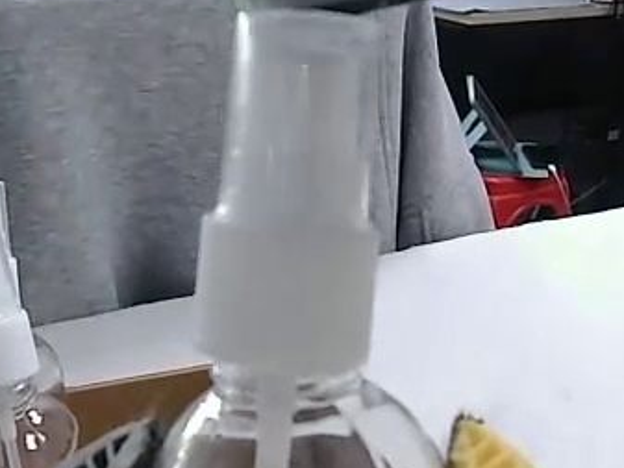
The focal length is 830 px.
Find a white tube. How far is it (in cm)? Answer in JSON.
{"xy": [278, 393], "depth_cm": 10.1}
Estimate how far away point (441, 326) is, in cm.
49.1
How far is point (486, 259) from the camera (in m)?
0.579
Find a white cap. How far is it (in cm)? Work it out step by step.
Position in the image: (291, 245)
Opposite edges: (277, 374), (310, 12)
Apparent size = √((310 - 277)² + (374 - 12)²) = 364 px
True size ≈ 4.2 cm
Depth = focal length · true size / apparent size = 830 · 4.2 / 364 = 9.6 cm
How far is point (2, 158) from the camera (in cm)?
45.6
